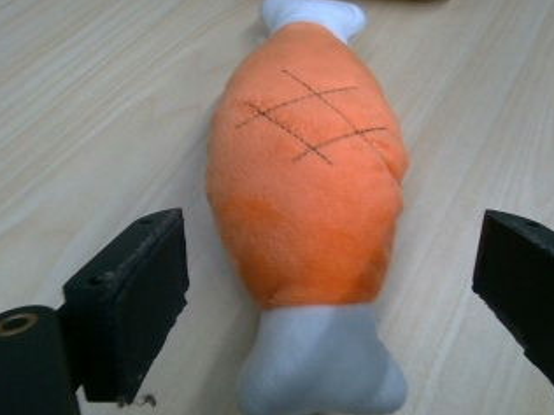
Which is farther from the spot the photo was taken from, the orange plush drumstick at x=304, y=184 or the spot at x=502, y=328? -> The spot at x=502, y=328, by depth.
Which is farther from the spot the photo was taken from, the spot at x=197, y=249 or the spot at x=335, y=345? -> The spot at x=197, y=249, by depth.
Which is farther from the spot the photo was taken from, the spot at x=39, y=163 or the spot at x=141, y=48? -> The spot at x=141, y=48, by depth.
